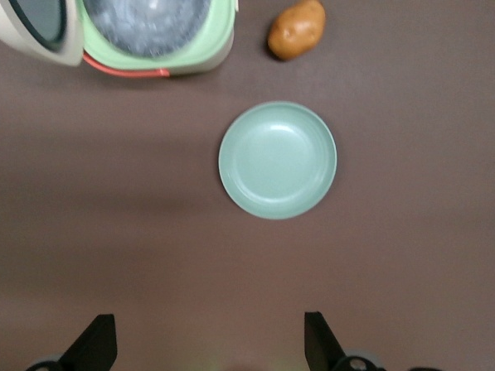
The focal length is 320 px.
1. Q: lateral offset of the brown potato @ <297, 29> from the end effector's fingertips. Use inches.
3.9 in to the right
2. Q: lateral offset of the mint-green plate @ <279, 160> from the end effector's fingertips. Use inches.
3.4 in to the right
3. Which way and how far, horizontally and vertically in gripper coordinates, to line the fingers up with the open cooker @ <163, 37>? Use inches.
2.7 in to the left / 8.1 in up
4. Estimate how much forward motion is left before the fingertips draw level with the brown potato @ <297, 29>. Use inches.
13.3 in
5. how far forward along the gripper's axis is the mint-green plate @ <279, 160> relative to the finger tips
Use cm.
41.5 cm
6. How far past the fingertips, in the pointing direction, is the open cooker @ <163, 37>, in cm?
22.4 cm
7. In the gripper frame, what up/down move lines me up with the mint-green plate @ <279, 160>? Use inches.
2.7 in up
